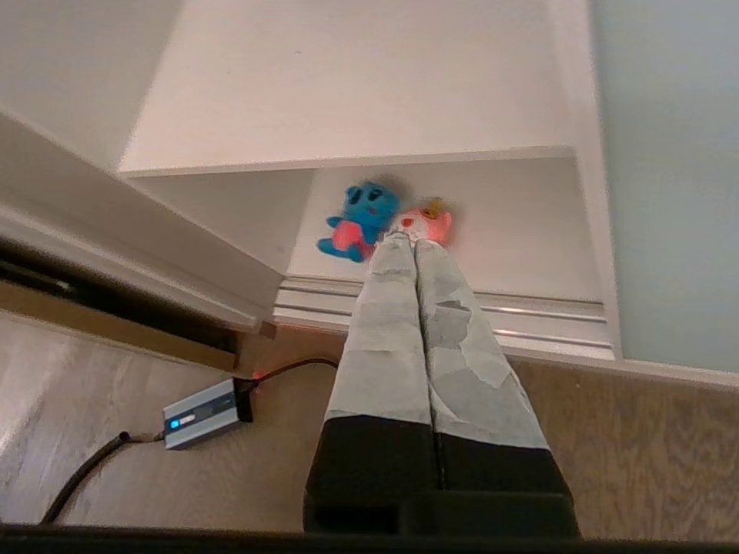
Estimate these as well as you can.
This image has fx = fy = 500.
Prompt: How far does the pink toy @ (432, 224) lie from the point of view of this shot?
Response: ~36.3 inches

Prompt: How far does the camera sit from the spot at (543, 296)?
Response: ~34.1 inches

Prompt: Tell which is farther away: the teal toy @ (359, 219) or the spot at (142, 79).
Response: the teal toy @ (359, 219)

Prompt: What's the camera's distance to the spot at (463, 112)?
Response: ~19.6 inches

Prompt: What's the as-the-crow-flies distance from the spot at (392, 178) to the teal toy @ (359, 219)?
Response: ~5.6 inches

Prompt: How far do you reckon the spot at (259, 21) is from the pink toy @ (432, 224)?
Response: ~17.3 inches

Prompt: Does the camera see the spot at (7, 30) from a shorter distance than the spot at (392, 178)?
Response: yep

Prompt: Estimate the camera's range to the spot at (259, 21).
Response: ~27.7 inches

